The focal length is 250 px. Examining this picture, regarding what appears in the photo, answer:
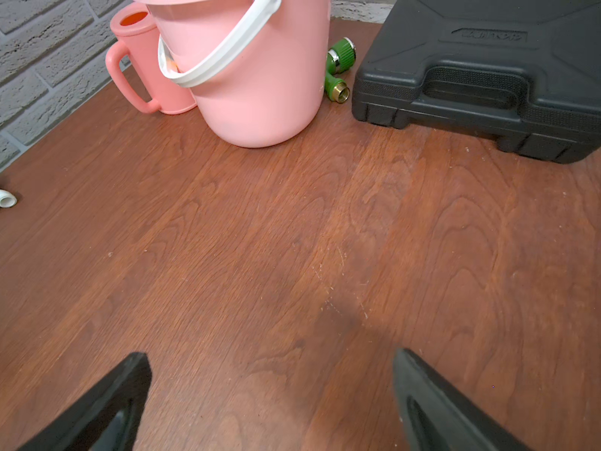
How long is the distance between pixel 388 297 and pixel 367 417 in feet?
0.289

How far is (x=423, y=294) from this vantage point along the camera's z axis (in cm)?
23.4

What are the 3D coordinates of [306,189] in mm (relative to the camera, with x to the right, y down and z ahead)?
(5, -39, 300)

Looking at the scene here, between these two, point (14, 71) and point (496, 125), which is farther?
point (14, 71)

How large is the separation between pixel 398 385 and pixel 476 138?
1.005 ft

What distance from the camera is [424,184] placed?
0.948 ft

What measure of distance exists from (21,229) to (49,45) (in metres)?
0.372

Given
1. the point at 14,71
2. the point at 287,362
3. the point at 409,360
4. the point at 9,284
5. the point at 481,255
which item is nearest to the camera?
the point at 409,360

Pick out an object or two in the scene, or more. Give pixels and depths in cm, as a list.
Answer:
- green hose fitting (338, 70): 38.9 cm

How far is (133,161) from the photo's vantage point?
35.6cm

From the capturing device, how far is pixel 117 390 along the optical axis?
71mm

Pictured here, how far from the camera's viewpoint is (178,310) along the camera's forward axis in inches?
9.57

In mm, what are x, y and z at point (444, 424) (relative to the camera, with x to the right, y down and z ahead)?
(38, 50, 74)

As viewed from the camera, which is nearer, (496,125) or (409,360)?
(409,360)

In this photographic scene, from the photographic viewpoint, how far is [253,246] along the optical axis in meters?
0.270

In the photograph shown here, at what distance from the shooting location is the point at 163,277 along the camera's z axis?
0.858 feet

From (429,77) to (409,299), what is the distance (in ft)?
0.737

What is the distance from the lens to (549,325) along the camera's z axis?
0.714ft
